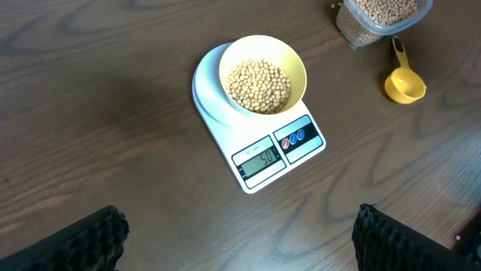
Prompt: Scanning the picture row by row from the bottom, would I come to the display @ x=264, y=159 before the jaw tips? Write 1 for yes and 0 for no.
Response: 0.

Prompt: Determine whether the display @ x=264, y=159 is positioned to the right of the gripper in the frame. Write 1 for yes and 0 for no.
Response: 1

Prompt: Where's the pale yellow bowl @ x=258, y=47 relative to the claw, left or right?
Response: Right, as far as I can tell.

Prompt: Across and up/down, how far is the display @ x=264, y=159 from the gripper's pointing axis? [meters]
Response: Move 0.033 m right and 0.118 m down.

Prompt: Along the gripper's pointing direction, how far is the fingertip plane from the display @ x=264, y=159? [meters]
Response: About 0.238 m, forward only.

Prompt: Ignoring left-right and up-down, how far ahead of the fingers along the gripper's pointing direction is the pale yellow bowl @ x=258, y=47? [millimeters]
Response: Around 305 mm forward.

